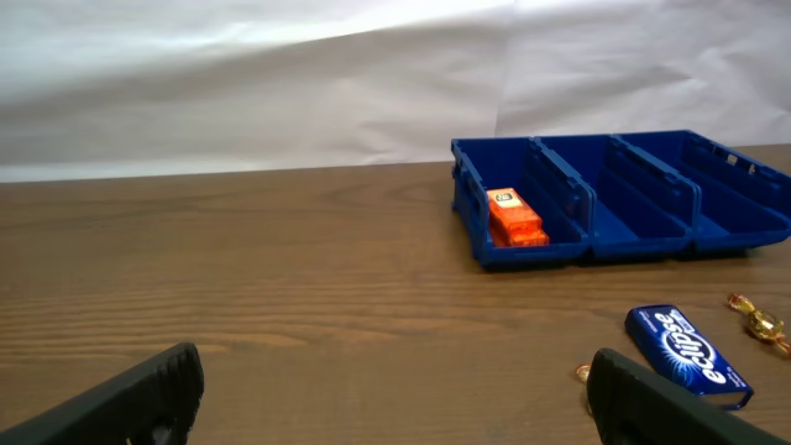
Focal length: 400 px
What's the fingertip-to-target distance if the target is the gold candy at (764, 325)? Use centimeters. 36.4 centimetres
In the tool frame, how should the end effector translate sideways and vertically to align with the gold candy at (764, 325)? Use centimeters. right by 28.1 centimetres; down by 13.4 centimetres
